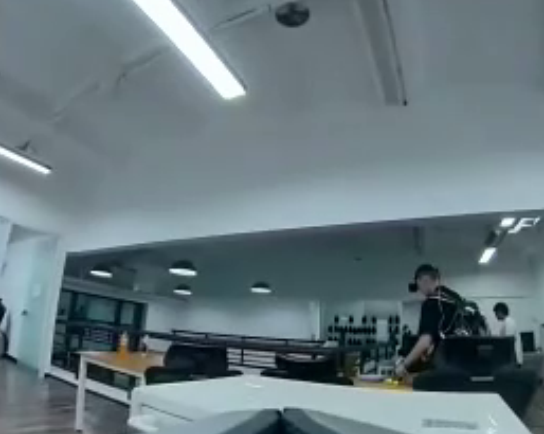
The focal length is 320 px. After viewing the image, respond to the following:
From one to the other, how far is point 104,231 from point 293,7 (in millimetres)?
4070

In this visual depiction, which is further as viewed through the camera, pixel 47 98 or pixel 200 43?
pixel 47 98

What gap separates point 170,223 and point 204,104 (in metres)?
1.473

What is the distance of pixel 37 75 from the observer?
9.990 ft

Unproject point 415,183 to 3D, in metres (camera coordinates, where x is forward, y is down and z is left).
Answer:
(2.715, -0.322, -1.286)

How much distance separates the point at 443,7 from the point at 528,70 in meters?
1.108

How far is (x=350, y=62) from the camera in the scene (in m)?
2.776

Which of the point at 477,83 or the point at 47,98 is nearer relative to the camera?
the point at 477,83

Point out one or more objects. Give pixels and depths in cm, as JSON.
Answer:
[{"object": "oven", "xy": [418, 411], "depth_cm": 29.4}]

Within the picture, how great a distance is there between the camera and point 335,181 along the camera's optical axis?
307.0 cm

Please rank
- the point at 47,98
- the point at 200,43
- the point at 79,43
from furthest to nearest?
the point at 47,98 → the point at 79,43 → the point at 200,43

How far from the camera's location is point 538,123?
232.9cm

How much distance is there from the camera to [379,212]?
9.135ft

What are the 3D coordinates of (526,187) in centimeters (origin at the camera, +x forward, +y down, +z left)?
(225.5, -29.9, -212.4)

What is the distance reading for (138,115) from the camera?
3764 mm

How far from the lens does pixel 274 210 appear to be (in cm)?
327.3

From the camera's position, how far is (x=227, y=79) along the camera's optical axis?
7.419 feet

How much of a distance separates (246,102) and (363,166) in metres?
1.448
